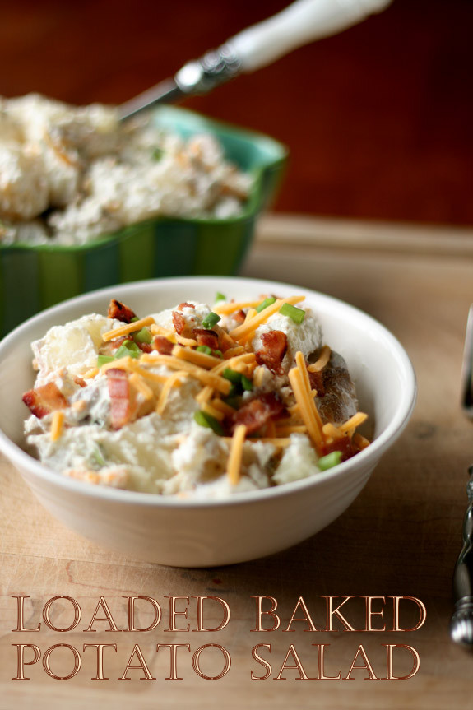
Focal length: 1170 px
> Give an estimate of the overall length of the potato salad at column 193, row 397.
105 mm.
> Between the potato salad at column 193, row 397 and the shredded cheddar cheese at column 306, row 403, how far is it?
36 mm.
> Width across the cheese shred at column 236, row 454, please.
4 mm.
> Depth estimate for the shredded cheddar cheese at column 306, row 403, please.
376 mm.
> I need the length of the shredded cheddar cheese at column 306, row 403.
33 mm.
